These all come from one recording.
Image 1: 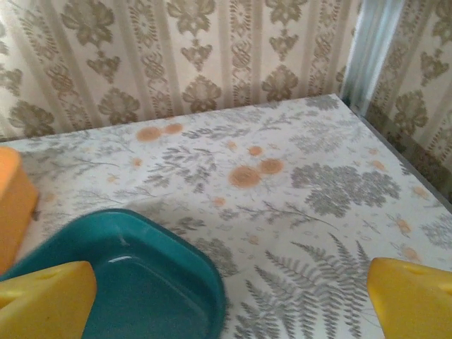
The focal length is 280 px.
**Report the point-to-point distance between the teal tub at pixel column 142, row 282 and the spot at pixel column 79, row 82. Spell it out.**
Three hundred twenty-seven millimetres

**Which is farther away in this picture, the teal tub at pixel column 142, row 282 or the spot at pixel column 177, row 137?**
The spot at pixel column 177, row 137

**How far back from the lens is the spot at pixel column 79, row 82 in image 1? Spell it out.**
Four hundred twenty-four millimetres

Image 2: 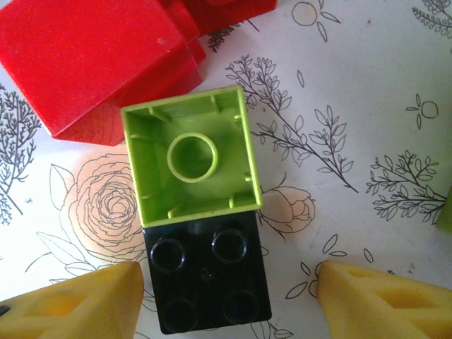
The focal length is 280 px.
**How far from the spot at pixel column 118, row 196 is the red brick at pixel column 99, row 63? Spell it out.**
Forty-seven millimetres

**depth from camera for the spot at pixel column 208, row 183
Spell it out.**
Ninety-three millimetres

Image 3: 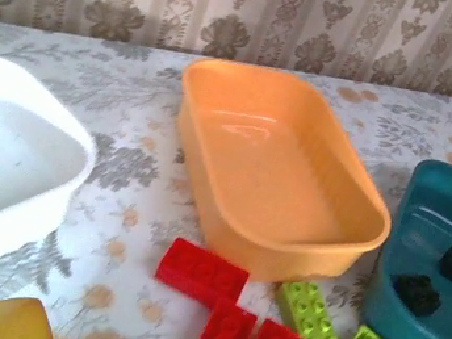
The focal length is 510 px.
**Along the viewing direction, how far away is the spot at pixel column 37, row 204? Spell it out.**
Three hundred forty-three millimetres

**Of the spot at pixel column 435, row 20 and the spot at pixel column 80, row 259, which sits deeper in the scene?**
The spot at pixel column 435, row 20

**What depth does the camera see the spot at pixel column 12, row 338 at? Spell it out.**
Ninety-one millimetres

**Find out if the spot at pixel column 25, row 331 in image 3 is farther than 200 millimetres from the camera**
No

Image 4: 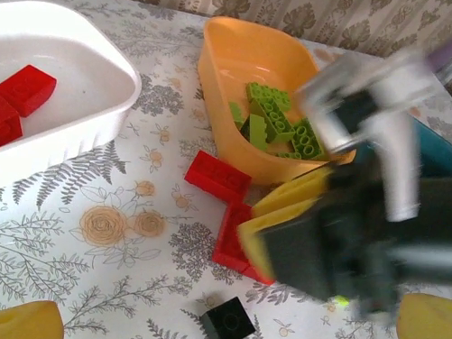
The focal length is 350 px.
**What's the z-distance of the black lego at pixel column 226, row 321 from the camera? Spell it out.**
Two hundred seventy-seven millimetres

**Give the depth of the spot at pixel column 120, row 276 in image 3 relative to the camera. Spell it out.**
Three hundred ninety-six millimetres

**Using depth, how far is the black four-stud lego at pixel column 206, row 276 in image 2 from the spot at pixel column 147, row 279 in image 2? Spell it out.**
Thirty-one millimetres

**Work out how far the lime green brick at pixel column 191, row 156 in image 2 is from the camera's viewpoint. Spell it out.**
Ninety millimetres

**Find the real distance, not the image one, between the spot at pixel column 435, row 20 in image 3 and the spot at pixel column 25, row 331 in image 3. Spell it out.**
Seven hundred seventy-two millimetres

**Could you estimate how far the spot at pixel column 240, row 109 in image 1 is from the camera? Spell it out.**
Four hundred eighty-four millimetres

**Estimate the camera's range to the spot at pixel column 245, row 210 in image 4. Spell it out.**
Three hundred fifty-one millimetres

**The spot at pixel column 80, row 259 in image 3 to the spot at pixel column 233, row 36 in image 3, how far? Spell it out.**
Three hundred eighty-four millimetres

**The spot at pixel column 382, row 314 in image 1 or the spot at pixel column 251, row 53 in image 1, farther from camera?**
The spot at pixel column 251, row 53 in image 1

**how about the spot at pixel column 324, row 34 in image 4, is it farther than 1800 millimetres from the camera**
No

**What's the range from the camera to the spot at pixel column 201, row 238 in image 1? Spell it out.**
Three hundred millimetres

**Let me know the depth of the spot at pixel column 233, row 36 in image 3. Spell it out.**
Six hundred seventy-two millimetres

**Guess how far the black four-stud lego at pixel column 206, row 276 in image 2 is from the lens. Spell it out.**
Seventy-five millimetres

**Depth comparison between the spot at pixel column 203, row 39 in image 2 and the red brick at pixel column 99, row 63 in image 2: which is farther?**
The spot at pixel column 203, row 39 in image 2

